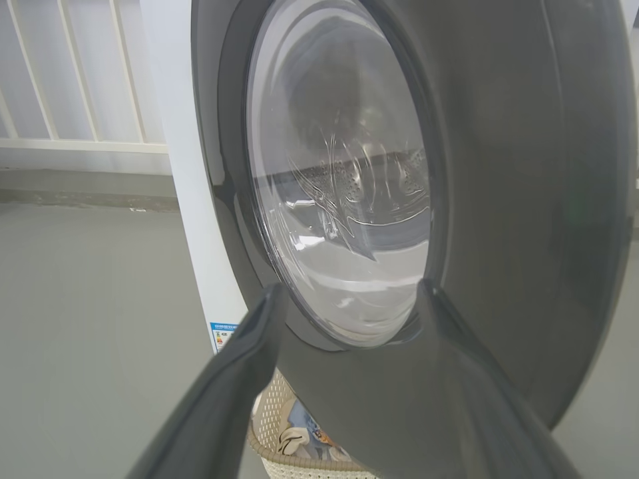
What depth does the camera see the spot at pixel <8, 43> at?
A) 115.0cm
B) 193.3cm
A
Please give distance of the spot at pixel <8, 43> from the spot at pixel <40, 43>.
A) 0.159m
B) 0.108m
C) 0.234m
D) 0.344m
B
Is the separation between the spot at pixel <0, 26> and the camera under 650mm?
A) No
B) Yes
A
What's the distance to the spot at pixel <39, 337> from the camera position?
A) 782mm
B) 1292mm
A
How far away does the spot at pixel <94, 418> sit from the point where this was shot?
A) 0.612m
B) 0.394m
A
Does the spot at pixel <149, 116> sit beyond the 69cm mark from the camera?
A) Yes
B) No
A
